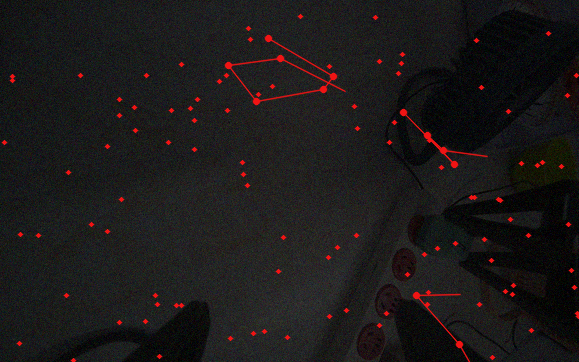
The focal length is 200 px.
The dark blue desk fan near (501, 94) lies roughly twenty-four centimetres from the fingertips.
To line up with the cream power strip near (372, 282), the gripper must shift right.
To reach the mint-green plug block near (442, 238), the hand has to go right.
